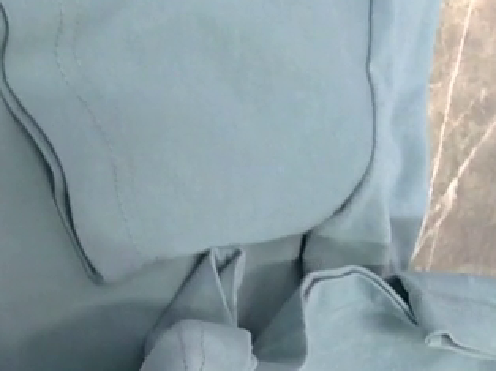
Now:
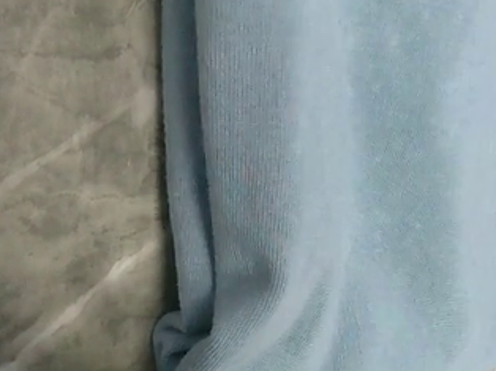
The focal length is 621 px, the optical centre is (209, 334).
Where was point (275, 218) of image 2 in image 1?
out of view
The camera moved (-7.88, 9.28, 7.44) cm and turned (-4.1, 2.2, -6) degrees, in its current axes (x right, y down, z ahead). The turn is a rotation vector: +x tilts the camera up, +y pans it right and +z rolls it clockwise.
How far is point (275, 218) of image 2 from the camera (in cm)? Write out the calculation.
Same point in image 1: out of view, so can't triangulate
Depth by eye ~ 13.5 cm
